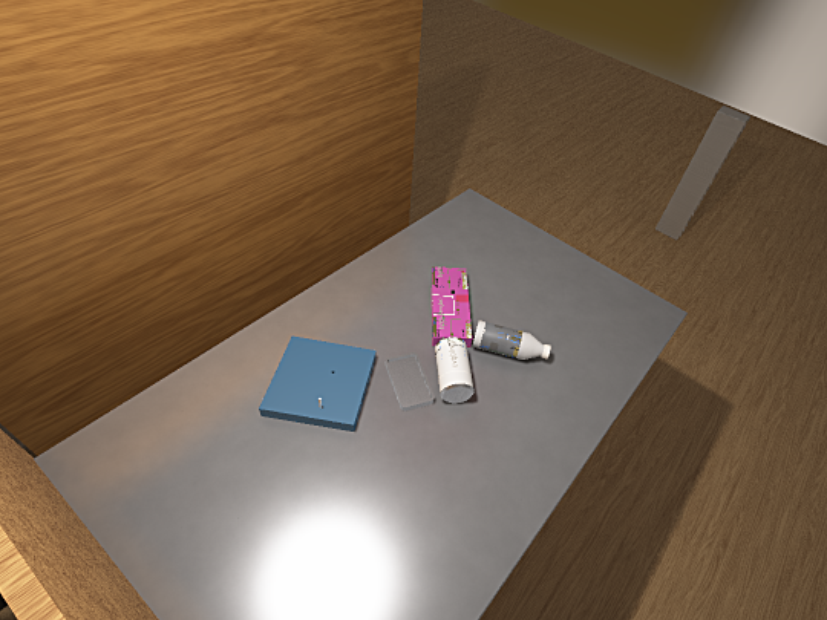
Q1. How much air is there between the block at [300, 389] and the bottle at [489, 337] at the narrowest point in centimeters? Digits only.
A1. 20.3

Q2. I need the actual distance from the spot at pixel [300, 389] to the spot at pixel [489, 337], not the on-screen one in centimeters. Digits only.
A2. 38.9

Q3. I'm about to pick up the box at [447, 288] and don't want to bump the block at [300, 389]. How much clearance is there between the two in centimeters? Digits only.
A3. 12.3

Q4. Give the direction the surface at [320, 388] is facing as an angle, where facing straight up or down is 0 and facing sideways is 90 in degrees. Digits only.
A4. 0

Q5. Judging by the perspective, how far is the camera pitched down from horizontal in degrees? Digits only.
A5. 48

